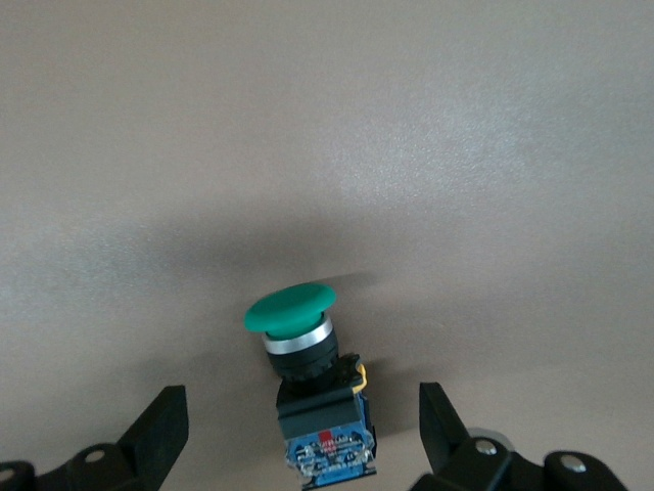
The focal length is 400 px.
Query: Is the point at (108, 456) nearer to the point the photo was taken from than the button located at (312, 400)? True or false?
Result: true
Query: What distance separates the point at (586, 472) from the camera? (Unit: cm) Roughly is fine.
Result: The point at (586, 472) sits about 9 cm away.
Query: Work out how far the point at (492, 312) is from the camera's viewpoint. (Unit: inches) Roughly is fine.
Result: The camera is 7 in from the point at (492, 312).
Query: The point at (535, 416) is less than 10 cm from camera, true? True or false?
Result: false
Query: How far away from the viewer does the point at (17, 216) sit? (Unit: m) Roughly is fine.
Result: I'd estimate 0.18 m.
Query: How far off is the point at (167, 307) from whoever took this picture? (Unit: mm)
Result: 187 mm or so.
